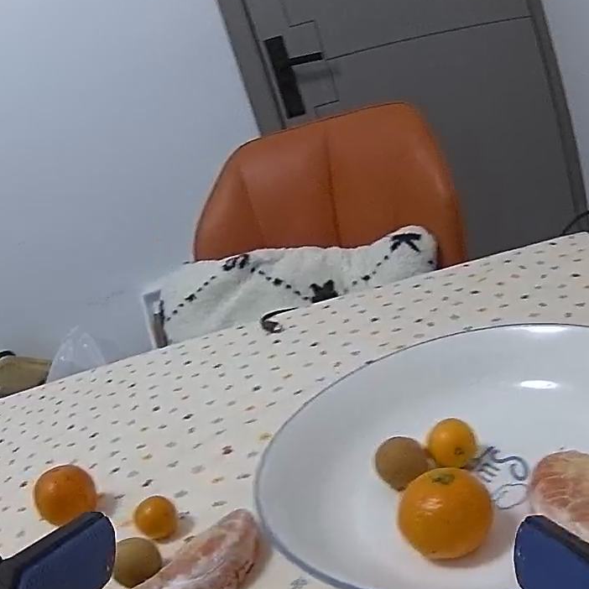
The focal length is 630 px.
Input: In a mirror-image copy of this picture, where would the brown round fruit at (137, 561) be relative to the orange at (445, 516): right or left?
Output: Right
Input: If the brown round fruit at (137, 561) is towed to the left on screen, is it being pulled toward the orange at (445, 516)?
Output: No
